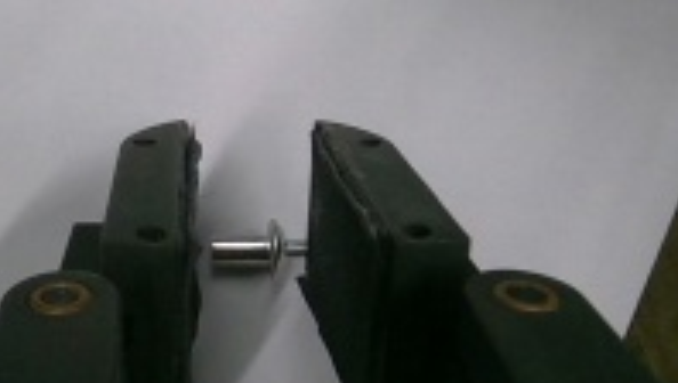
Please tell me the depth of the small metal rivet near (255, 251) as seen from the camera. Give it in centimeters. 11.8
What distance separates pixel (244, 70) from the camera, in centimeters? 12.8
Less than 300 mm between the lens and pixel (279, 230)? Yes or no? Yes
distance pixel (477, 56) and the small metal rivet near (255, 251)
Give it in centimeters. 6.1
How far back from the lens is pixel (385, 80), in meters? 0.139
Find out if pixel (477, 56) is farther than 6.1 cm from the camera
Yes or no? Yes
